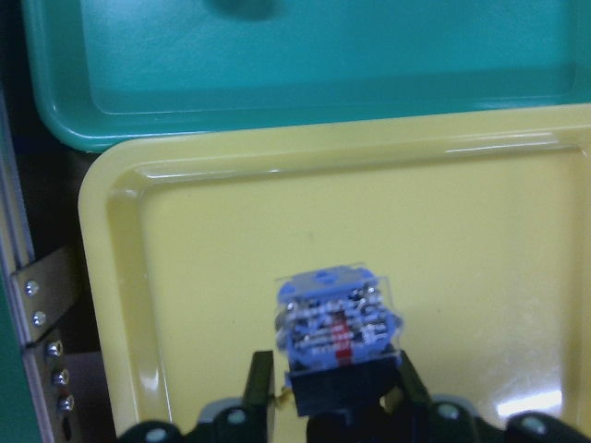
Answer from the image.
(1) lateral/vertical alignment correction for the yellow tray at column 463, row 207
Solution: right by 95 millimetres, then up by 57 millimetres
(2) Along the gripper's forward direction, how far do the fingertips have left to the yellow tray at column 463, row 207?
Solution: ~121 millimetres
